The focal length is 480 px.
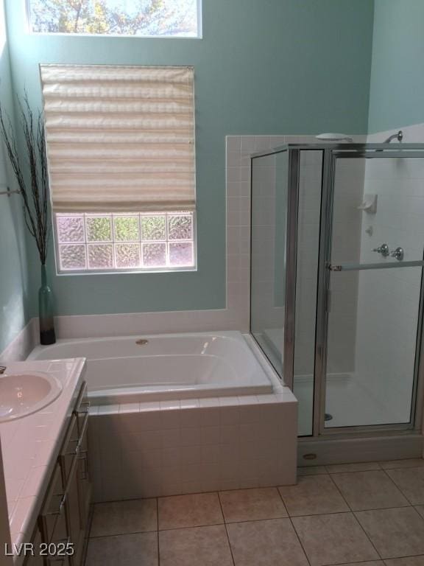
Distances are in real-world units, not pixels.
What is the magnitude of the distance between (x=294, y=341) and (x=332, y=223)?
698 millimetres

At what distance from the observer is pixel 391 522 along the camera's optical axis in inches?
90.3

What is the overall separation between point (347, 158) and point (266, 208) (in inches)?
25.0

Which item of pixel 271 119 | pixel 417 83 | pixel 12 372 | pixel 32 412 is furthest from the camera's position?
pixel 271 119

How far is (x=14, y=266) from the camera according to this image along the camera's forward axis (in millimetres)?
2939

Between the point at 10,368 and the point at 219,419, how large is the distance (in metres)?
1.05

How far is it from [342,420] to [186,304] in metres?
1.33

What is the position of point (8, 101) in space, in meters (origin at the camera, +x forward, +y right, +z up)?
(2.92, -1.24, 1.11)

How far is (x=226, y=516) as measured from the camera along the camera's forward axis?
2354 millimetres

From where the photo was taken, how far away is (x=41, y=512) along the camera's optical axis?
52.1 inches

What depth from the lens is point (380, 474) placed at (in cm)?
268

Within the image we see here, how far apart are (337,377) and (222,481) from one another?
0.97 metres

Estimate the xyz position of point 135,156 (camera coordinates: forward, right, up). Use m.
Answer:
(3.22, -0.51, 0.85)

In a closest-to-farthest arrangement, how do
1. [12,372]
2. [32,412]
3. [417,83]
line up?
[32,412], [12,372], [417,83]

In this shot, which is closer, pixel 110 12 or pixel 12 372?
pixel 12 372

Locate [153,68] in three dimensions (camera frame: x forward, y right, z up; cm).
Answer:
(312, -38, 140)

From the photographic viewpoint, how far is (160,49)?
10.2 ft

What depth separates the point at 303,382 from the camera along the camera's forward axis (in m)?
2.77

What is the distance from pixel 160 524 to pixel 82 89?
2.61 meters

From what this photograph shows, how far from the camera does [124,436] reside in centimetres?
244

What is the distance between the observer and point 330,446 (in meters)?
2.77

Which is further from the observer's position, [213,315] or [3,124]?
[213,315]
